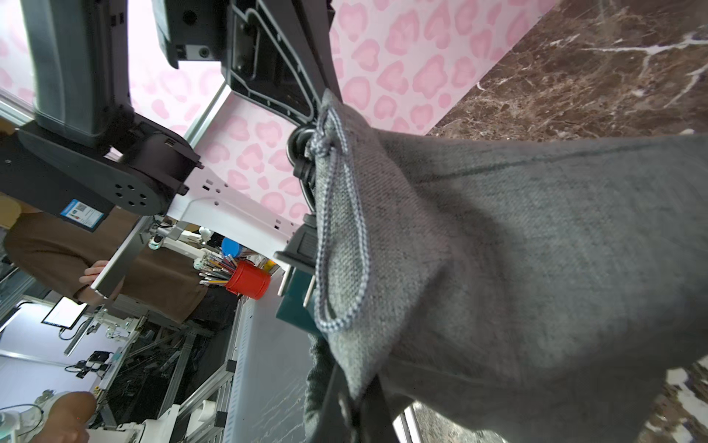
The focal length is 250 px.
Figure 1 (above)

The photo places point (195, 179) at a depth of 32.0 cm.
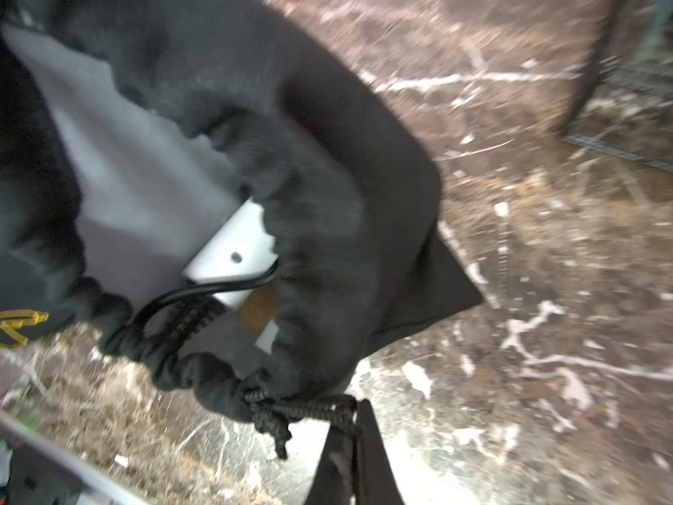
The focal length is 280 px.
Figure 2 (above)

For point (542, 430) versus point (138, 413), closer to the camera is point (542, 430).
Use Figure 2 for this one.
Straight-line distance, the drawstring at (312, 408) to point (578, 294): 22.1 cm.
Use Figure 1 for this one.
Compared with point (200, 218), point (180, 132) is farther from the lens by 25.9 cm.
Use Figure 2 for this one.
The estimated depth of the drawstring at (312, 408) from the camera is 9.1 cm.
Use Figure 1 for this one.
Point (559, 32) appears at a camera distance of 45.8 cm.
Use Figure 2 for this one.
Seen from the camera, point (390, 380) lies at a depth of 22.2 cm.
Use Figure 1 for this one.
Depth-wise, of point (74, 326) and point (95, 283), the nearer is point (95, 283).
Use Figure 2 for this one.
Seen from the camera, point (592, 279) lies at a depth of 20.4 cm.
